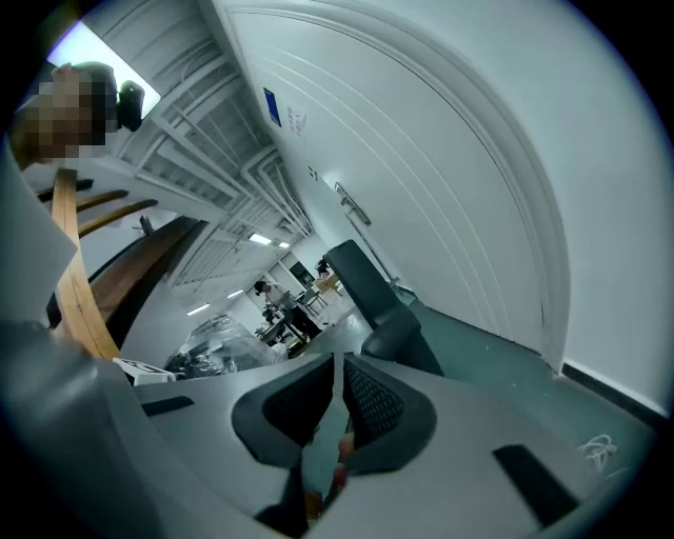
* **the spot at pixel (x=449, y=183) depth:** 35.0 cm
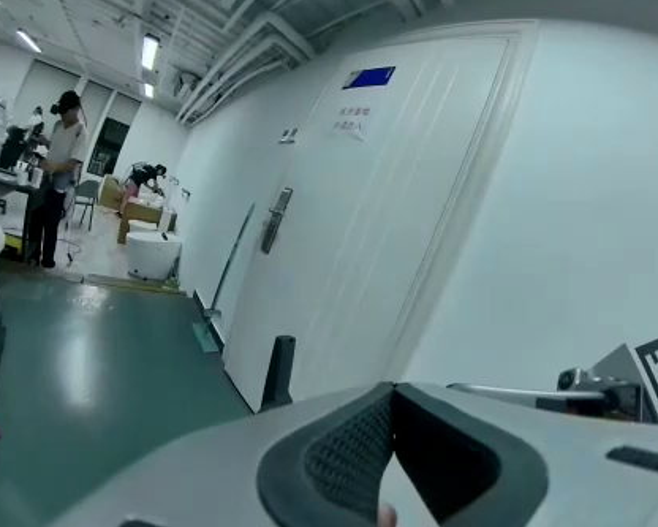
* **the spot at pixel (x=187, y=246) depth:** 263.9 cm
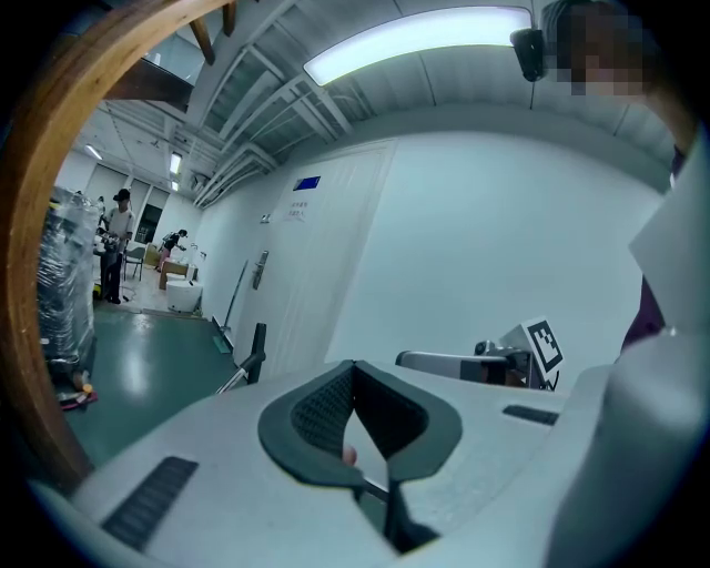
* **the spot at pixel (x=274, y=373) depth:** 104.5 cm
